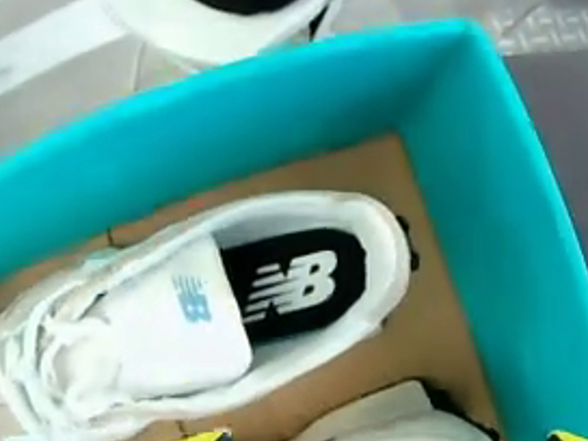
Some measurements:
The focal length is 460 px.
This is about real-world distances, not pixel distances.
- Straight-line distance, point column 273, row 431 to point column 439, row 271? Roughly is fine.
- 6 inches
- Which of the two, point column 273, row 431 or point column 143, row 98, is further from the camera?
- point column 273, row 431
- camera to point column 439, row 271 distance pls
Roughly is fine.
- 12 inches
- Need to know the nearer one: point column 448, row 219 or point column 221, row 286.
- point column 221, row 286
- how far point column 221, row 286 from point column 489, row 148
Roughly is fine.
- 6 inches
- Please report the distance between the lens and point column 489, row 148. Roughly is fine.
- 8 inches
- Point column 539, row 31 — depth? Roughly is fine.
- 50 inches
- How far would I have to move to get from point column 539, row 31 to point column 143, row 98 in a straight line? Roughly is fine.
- 59 inches
